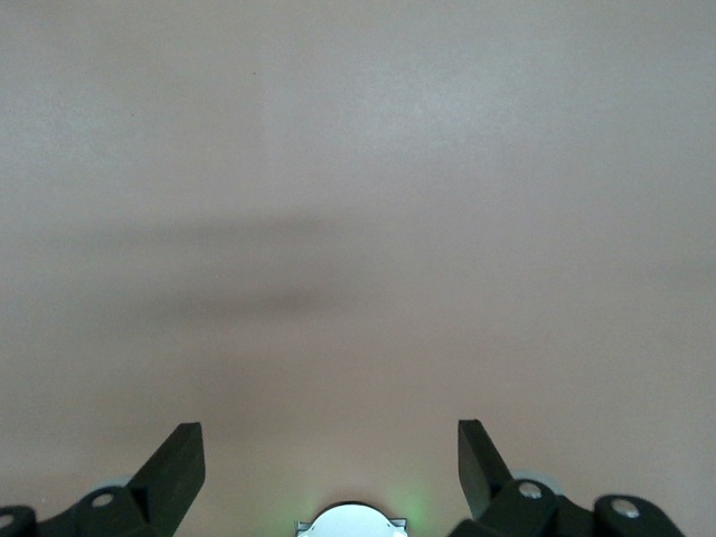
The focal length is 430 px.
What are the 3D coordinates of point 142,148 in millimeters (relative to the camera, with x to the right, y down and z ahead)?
(-287, -160, 565)

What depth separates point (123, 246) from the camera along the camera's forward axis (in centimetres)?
59.7

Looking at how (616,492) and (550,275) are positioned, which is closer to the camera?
(550,275)

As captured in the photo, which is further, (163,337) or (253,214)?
(163,337)

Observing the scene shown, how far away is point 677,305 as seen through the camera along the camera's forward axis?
627mm

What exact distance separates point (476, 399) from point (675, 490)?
0.381m

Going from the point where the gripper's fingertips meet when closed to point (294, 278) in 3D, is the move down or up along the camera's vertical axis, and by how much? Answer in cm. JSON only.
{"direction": "up", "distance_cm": 4.9}

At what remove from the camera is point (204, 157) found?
569 millimetres

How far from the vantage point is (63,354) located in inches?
25.00

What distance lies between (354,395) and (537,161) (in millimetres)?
424

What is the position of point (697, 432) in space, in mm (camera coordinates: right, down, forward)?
(533, 257, 680)

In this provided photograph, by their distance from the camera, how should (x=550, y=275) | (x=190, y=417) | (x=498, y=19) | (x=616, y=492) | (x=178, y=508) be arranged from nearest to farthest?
(x=178, y=508) → (x=498, y=19) → (x=550, y=275) → (x=190, y=417) → (x=616, y=492)

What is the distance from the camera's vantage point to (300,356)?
64.0 centimetres

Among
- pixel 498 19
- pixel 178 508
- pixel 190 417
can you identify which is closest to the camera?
pixel 178 508

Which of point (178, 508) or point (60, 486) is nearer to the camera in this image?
point (178, 508)

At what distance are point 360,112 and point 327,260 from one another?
0.201 m

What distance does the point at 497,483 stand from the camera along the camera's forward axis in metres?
0.113

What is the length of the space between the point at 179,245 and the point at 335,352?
0.877 feet

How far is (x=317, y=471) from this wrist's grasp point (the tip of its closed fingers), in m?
0.591

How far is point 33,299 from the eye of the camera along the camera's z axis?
614 mm

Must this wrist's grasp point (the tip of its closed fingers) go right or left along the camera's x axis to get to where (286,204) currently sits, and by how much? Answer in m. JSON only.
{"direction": "left", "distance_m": 0.089}

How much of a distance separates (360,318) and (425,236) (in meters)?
0.149

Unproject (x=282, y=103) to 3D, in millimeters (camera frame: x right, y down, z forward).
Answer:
(-100, -214, 553)

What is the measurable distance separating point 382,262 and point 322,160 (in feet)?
0.524

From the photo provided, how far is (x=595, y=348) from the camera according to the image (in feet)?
2.108

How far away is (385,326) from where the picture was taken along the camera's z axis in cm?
63.0

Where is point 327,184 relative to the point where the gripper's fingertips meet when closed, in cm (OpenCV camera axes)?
(-3.4, -17.5, 41.5)
